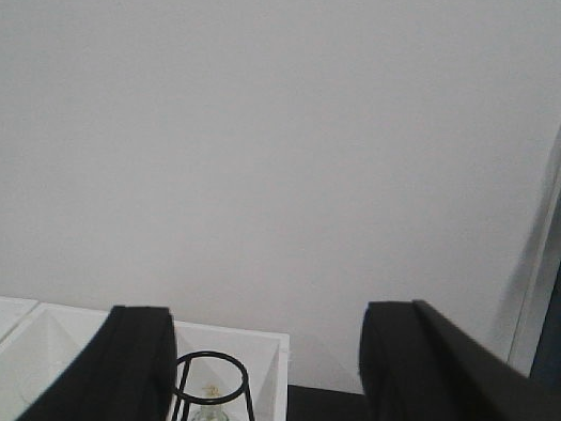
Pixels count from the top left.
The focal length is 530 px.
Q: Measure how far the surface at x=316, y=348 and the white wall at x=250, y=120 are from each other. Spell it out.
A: thirty-two centimetres
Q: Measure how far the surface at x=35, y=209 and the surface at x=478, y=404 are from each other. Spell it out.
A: seventy centimetres
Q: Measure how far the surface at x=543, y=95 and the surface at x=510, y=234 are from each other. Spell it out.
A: seventeen centimetres
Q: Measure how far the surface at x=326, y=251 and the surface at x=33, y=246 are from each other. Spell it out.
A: thirty-nine centimetres
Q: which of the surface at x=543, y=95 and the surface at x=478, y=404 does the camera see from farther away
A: the surface at x=543, y=95
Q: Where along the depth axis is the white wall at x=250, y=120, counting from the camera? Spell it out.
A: sixty-four centimetres
